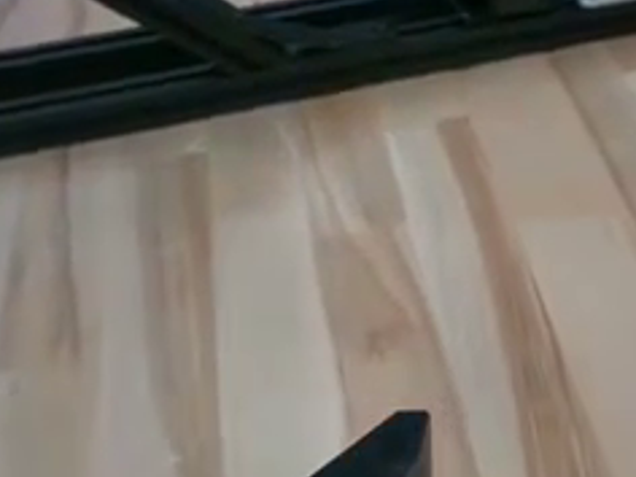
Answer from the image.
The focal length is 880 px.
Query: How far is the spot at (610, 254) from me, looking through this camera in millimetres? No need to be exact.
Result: Roughly 356 millimetres.
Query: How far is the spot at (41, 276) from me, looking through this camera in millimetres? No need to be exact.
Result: Roughly 420 millimetres.
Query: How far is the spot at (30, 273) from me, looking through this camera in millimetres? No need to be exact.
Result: Roughly 424 millimetres.
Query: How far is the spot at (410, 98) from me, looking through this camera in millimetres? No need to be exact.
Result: Roughly 471 millimetres.
